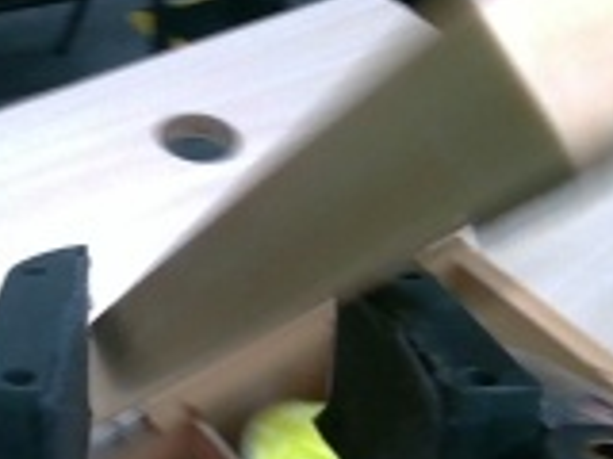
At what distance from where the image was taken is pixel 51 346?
7.8cm

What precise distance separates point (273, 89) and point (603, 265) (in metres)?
0.225

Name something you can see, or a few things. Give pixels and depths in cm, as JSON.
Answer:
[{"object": "rail", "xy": [331, 185], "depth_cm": 7.1}]

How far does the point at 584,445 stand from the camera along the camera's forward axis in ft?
0.244

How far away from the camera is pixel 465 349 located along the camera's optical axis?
0.084 m

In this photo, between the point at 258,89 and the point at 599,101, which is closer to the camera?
the point at 599,101

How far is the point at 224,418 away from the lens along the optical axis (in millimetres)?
284

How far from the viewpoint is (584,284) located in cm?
47.7

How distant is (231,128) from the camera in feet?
1.711

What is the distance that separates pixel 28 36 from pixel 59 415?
1.795 m

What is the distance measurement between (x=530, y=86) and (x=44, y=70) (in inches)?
67.05

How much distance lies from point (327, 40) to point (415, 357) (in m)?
0.559

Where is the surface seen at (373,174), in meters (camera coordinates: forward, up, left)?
(0.067, 0.004, -0.005)

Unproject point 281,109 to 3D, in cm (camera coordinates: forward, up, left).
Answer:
(54.6, 7.7, 1.8)

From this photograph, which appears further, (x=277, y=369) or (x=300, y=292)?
(x=277, y=369)

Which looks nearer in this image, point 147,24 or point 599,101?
point 599,101

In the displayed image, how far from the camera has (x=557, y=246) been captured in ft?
1.630

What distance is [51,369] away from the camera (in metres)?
0.074
